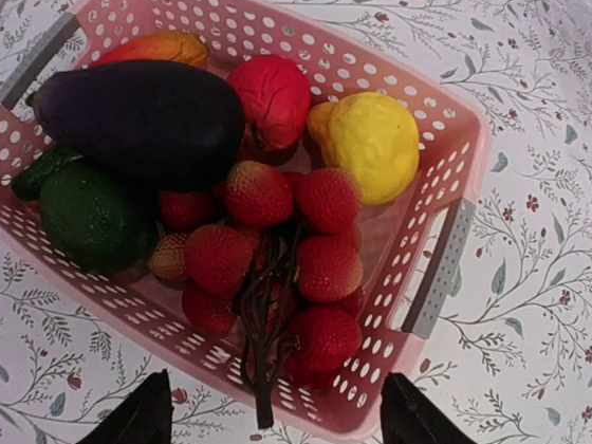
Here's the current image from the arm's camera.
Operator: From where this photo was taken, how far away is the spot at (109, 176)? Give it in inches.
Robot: About 7.4 in.
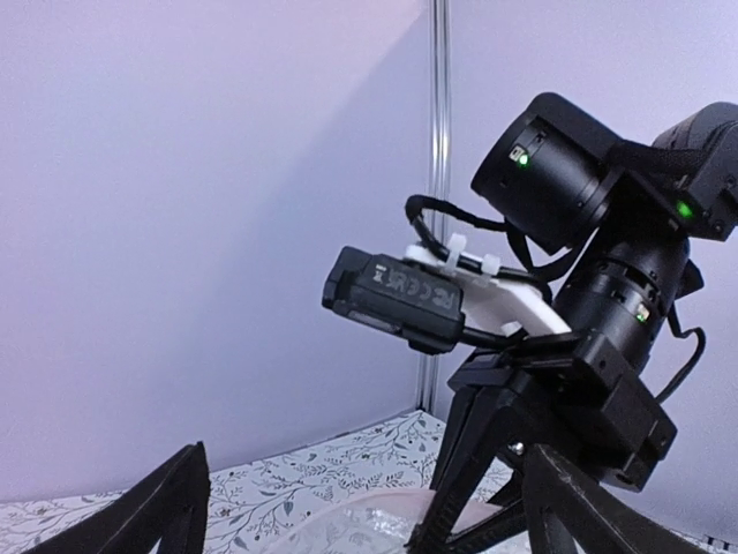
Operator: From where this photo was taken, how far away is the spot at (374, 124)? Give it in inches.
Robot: About 26.7 in.
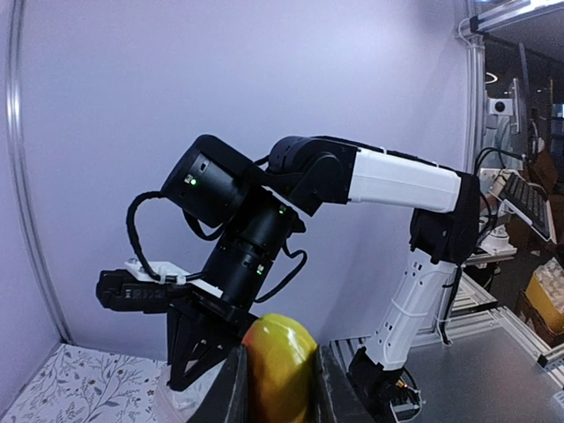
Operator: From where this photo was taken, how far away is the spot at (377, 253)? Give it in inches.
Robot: About 24.6 in.
